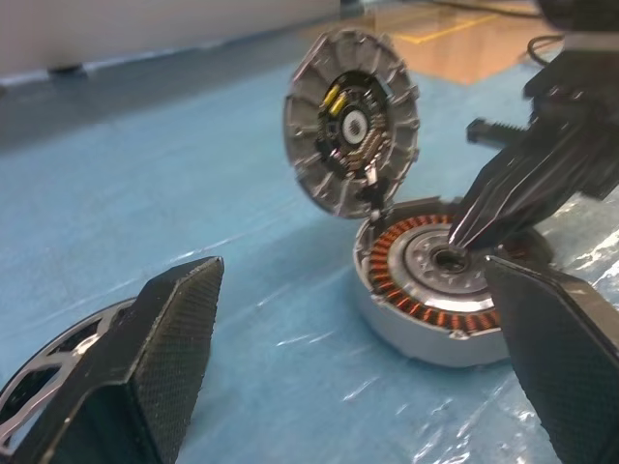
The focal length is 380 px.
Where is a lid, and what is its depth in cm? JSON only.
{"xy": [351, 121], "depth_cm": 18.8}
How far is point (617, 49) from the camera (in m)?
0.156
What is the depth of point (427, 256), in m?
0.188
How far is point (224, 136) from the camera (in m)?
0.364
